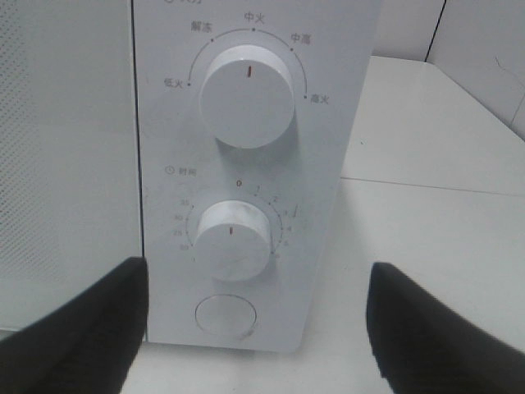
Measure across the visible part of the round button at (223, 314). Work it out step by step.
Physical span ≈ 3.6 cm
Edges: (197, 306), (253, 324)
Apparent span = √((253 - 197)² + (324 - 306)²) = 59 px
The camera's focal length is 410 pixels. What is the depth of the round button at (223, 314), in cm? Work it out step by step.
Distance from the camera = focal length · physical span / apparent span = 410 · 3.6 / 59 = 25.0 cm
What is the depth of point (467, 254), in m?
0.379
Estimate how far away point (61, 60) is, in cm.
16.6
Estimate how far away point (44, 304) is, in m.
0.235
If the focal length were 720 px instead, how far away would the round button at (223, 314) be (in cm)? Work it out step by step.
Distance from the camera = focal length · physical span / apparent span = 720 · 3.6 / 59 = 43.9 cm
